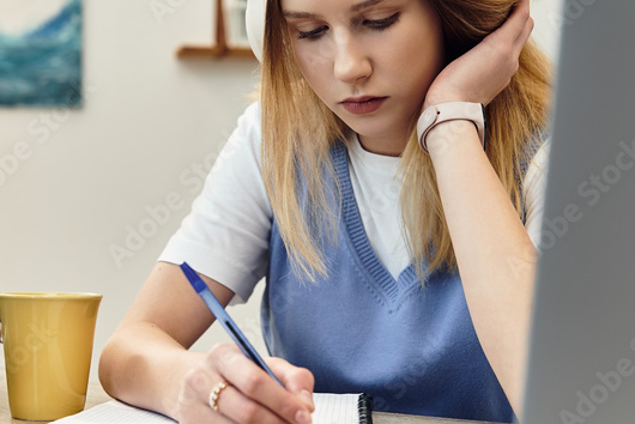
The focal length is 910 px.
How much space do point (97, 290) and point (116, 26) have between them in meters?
0.75

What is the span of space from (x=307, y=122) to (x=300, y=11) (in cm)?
24

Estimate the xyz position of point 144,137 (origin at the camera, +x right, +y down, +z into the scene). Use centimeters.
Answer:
(-49, -21, 259)

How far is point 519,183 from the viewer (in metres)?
1.10

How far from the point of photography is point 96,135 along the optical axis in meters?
2.57

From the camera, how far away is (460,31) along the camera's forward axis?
1.09 m

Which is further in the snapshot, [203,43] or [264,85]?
[203,43]

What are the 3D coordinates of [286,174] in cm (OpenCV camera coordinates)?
(-4, -5, 118)

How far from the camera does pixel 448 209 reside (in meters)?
0.90

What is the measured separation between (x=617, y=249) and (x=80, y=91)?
2.34 m

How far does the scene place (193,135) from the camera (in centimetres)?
261

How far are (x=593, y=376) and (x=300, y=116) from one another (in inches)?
34.4

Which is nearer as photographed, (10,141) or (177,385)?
(177,385)

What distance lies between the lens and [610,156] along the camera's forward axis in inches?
14.8

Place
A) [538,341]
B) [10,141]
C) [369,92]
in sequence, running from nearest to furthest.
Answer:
[538,341], [369,92], [10,141]

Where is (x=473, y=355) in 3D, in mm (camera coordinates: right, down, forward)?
(183, 168, 1084)

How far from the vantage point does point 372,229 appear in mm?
1195

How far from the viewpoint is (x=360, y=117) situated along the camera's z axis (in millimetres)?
1074

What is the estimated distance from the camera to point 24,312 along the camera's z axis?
81 centimetres

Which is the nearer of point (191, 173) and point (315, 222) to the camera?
point (315, 222)

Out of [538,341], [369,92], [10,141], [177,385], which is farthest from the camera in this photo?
[10,141]

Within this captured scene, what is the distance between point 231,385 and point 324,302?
0.49 metres

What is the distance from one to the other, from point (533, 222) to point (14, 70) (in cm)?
189
